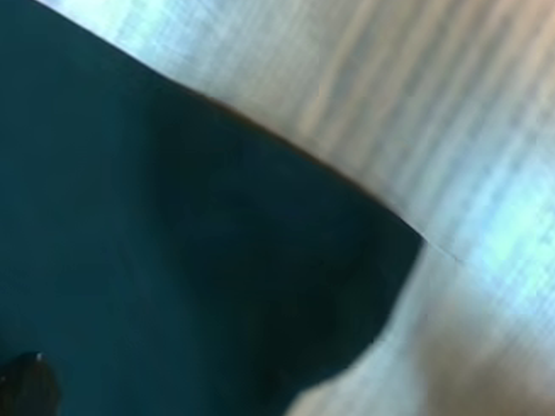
Based on this wrist cam shot, is the fabric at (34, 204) left of where the TCP is now?
=> yes
From the tips of the fingers, how far forward along the approach axis is the fabric? Use a full sentence.
=> Measured along the approach axis, the fingertips are short of the fabric by 109 mm.
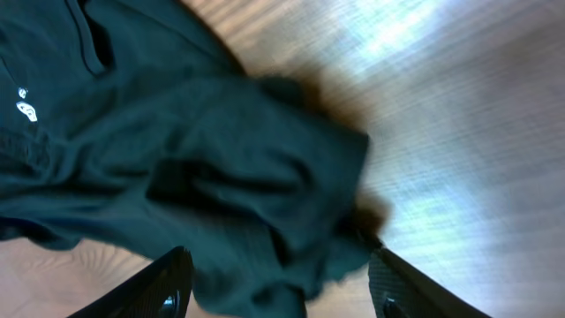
Based on this wrist cam shot, is the fabric at (168, 153) left of where the TCP is now?
=> yes
From the tips of the fingers, how far forward along the approach axis is the fabric at (168, 153)? Use a full sentence.
=> Measured along the approach axis, the fingertips are short of the fabric at (168, 153) by 129 mm.
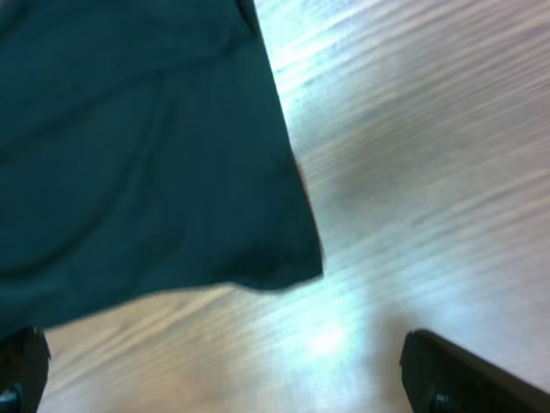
Based on this wrist cam shot, is the fabric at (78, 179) left of where the TCP is now?
=> yes
From the tips of the fingers, how far forward along the approach axis is the fabric? Use a full sentence.
=> Measured along the approach axis, the fingertips are short of the fabric by 277 mm.
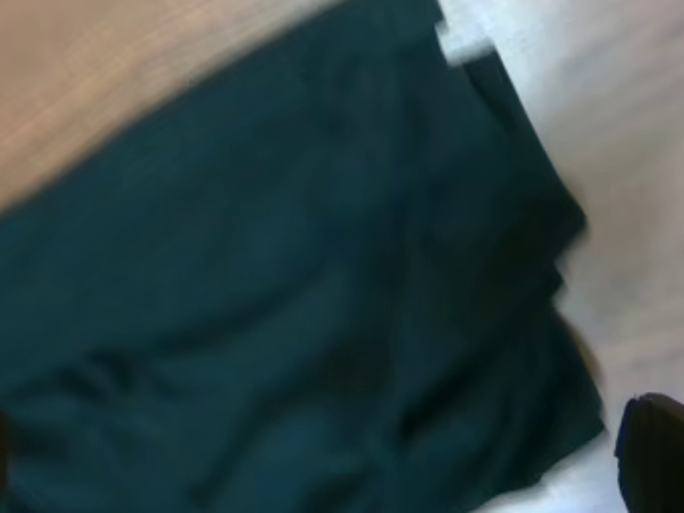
Based on this wrist cam shot, is the fabric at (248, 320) left of where the TCP is now?
=> yes
From the tips of the fingers, how far forward along the approach axis is the fabric? Use a full sentence.
=> Measured along the approach axis, the fingertips are short of the fabric by 206 mm.
